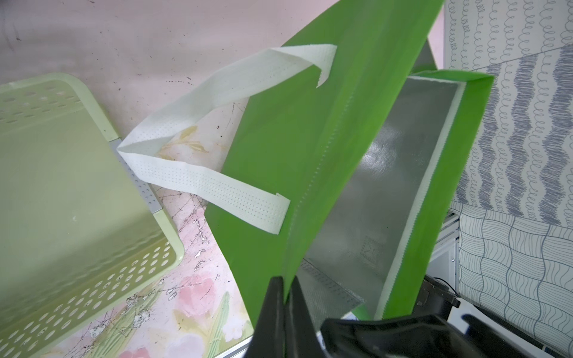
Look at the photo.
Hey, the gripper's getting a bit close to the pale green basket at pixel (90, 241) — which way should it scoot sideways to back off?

Right.

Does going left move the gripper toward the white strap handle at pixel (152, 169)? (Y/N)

Y.

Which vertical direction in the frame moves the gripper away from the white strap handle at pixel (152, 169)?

Down.

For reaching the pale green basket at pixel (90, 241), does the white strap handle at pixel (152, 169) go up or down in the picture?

Down.

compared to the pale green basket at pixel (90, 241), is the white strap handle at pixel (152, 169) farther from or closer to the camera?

Closer.

